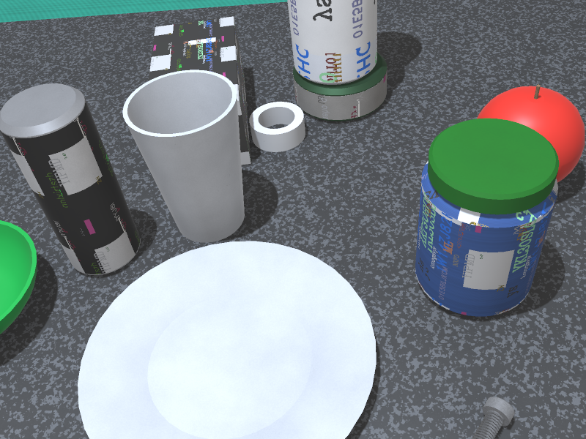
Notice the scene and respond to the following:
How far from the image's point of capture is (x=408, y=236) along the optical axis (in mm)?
449

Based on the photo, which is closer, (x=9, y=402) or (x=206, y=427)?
(x=206, y=427)

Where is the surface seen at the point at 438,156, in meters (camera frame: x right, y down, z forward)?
(0.081, -0.035, 0.345)

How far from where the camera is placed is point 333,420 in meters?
0.34

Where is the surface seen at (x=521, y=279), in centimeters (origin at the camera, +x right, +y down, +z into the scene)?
(13.7, 3.6, 37.1)

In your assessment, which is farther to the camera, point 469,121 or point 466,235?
point 469,121

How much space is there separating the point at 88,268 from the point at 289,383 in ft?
0.57

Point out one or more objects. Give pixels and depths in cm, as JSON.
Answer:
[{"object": "can", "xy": [71, 175], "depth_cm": 38.2}, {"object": "jar", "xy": [484, 214], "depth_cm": 33.2}, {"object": "cup", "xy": [195, 156], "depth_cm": 39.4}, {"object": "plate", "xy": [230, 350], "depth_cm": 39.0}]

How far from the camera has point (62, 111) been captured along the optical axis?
14.34 inches

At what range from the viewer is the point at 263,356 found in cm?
38.5

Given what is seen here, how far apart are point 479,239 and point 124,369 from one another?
0.23 metres

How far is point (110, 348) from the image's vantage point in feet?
1.28

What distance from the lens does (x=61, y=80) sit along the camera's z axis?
2.131 ft

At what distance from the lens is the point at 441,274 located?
1.235ft

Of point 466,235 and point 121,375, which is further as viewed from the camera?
point 121,375

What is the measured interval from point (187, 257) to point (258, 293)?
5.9 cm

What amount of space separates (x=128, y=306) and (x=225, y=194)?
3.96 inches

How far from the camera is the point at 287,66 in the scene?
627 millimetres
